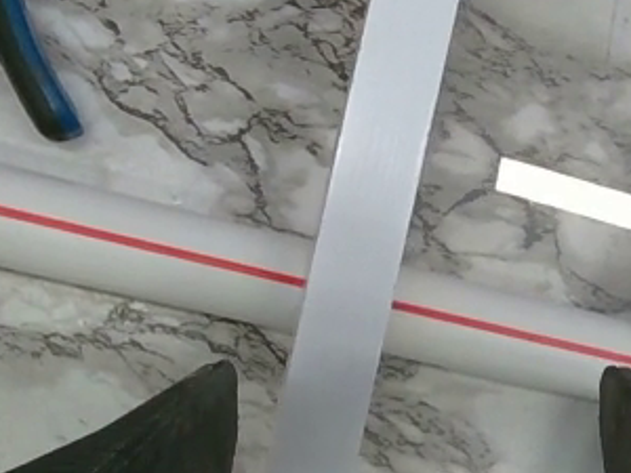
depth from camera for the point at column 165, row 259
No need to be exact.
approx. 0.21 metres
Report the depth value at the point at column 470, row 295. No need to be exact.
approx. 0.22 metres
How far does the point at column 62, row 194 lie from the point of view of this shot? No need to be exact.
approx. 0.21 metres
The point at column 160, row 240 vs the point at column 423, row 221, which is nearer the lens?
the point at column 160, row 240
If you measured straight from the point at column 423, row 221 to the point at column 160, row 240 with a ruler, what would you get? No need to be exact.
approx. 0.08 metres
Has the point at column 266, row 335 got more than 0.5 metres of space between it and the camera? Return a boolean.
false
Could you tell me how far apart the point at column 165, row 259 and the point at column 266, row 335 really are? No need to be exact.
approx. 0.04 metres
